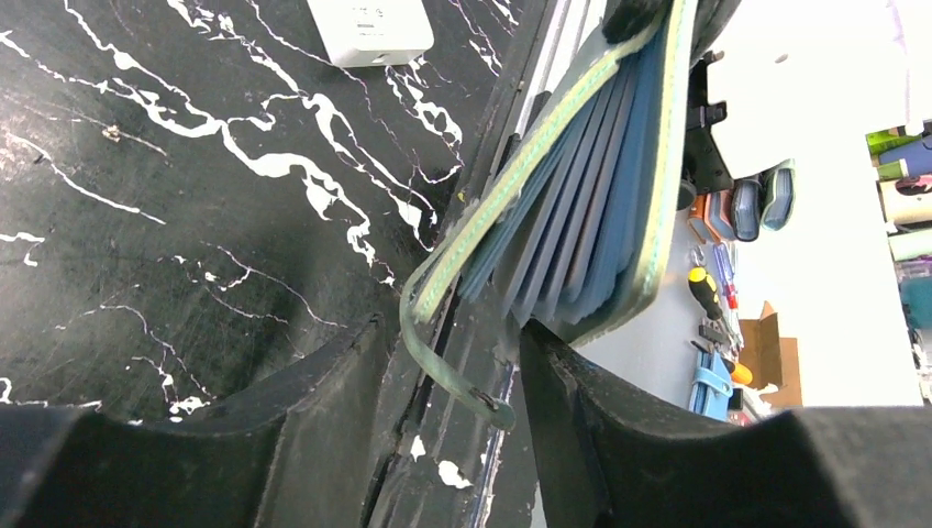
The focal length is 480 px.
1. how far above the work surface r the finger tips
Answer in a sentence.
The tips are 10.7 centimetres up.
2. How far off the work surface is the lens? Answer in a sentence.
It's 21.3 centimetres up.
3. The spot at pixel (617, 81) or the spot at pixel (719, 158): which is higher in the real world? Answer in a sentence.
The spot at pixel (617, 81) is higher.
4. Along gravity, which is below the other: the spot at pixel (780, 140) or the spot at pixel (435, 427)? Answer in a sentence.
The spot at pixel (435, 427) is lower.
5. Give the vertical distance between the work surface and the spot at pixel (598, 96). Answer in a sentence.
Its height is 18.0 centimetres.
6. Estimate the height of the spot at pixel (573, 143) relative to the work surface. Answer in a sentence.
Its height is 17.5 centimetres.
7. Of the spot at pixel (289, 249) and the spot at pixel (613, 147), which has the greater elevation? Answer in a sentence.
It's the spot at pixel (613, 147).
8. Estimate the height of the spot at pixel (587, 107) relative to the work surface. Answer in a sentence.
Its height is 17.8 centimetres.
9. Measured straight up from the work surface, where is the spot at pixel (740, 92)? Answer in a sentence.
Its height is 16.3 centimetres.
